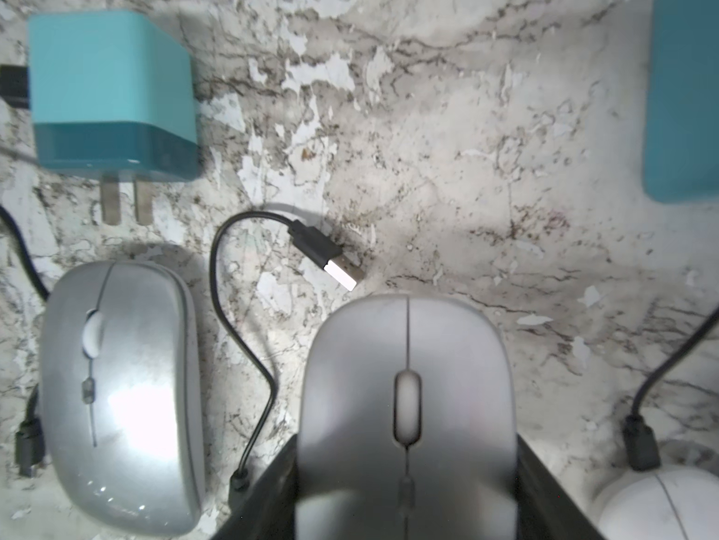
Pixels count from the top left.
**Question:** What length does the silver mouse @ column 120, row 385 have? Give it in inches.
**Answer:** 4.0 in.

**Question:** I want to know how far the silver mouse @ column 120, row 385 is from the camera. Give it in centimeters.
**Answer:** 10.9 cm.

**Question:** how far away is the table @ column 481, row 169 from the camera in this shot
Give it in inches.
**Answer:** 4.5 in.

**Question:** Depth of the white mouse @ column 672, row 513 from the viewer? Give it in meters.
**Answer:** 0.108 m.

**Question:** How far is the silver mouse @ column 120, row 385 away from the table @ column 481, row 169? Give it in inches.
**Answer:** 5.8 in.

